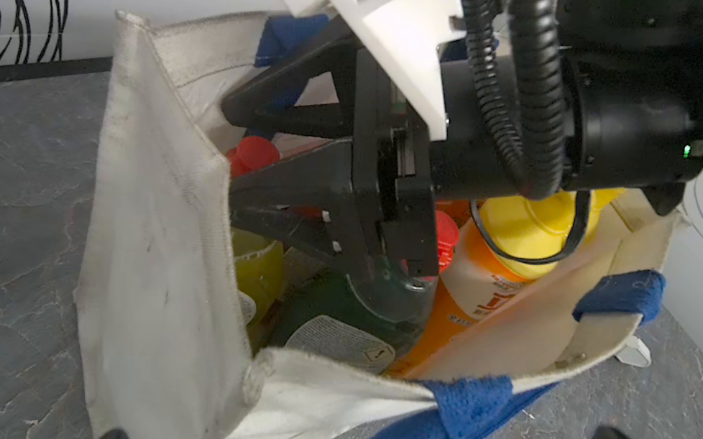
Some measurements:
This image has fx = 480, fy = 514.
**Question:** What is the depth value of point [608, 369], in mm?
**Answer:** That's 563 millimetres.

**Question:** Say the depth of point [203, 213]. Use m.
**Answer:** About 0.169 metres.

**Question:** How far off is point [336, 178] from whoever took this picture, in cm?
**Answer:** Depth: 17.0 centimetres.

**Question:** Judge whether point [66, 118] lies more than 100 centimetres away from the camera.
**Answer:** No.

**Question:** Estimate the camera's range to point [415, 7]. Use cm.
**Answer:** Somewhere near 13.6 centimetres.

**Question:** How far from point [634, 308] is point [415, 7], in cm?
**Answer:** Close to 19.0 centimetres.

